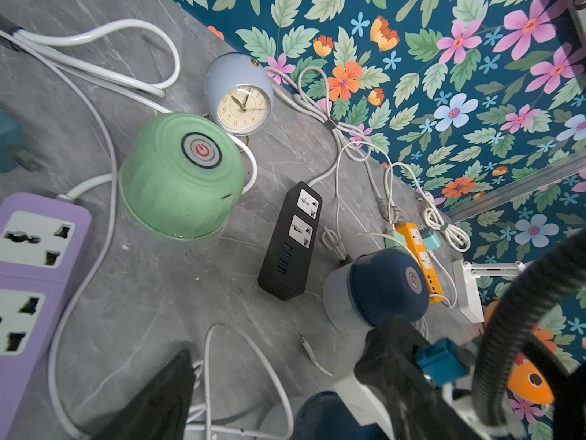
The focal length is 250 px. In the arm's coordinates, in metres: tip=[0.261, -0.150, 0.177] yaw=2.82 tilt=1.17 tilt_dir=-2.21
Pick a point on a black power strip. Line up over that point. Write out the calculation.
Black power strip: pixel (288, 254)
Where the gripper would land: (174, 380)
Gap right in the image ≈ 0.091 m
Gap up in the image ≈ 0.123 m
Image right, in the arm's axes = (cos(yaw), sin(yaw)) = (cos(2.82), sin(2.82)) = (-0.949, 0.316)
Image up, in the arm's axes = (-sin(yaw), cos(yaw)) = (-0.316, -0.949)
Move = gap right × image right + gap up × image up = 0.091 × (-0.949, 0.316) + 0.123 × (-0.316, -0.949) = (-0.125, -0.088) m
Target = tip + move = (0.261, -0.150) + (-0.125, -0.088) = (0.136, -0.238) m
Length of the move = √((-0.125)² + (-0.088)²) = 0.153 m
Lined up already (within 0.02 m)? 0.153 ≥ 0.02, so no
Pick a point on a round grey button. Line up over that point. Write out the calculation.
Round grey button: pixel (203, 153)
Where the gripper would land: (174, 380)
Gap right in the image ≈ -0.044 m (measured in the arm's xy plane; from this camera angle, the point appears right of the landing spot)
Gap up in the image ≈ 0.125 m
Image right, in the arm's axes = (cos(yaw), sin(yaw)) = (cos(2.82), sin(2.82)) = (-0.949, 0.316)
Image up, in the arm's axes = (-sin(yaw), cos(yaw)) = (-0.316, -0.949)
Move = gap right × image right + gap up × image up = -0.044 × (-0.949, 0.316) + 0.125 × (-0.316, -0.949) = (0.002, -0.133) m
Target = tip + move = (0.261, -0.150) + (0.002, -0.133) = (0.263, -0.283) m
Length of the move = √(0.002² + (-0.133)²) = 0.133 m
Lined up already (within 0.02 m)? 0.133 ≥ 0.02, so no
